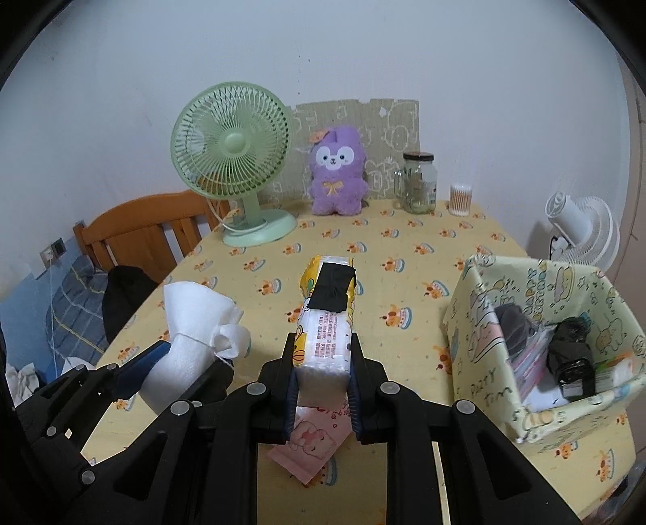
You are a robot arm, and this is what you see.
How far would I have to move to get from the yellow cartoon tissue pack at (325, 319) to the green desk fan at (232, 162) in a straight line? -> 367 mm
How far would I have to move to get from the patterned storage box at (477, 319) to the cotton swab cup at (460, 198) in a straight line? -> 467 mm
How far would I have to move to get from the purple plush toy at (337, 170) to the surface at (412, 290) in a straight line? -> 344 mm
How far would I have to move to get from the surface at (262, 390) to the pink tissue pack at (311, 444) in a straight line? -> 128 mm
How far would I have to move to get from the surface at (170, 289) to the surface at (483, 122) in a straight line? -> 772 mm
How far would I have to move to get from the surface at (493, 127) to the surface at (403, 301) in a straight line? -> 609 mm
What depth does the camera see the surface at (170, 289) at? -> 135 mm
